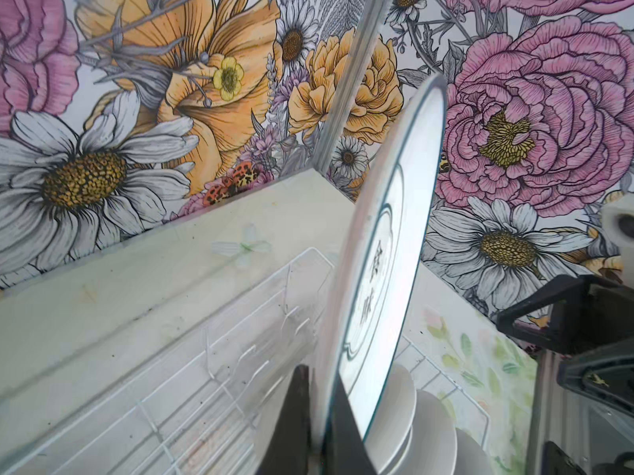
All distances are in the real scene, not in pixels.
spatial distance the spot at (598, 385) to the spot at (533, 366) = 52.2 cm
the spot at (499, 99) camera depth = 50.7 cm
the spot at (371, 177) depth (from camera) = 8.6 cm
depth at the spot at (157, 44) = 33.5 cm
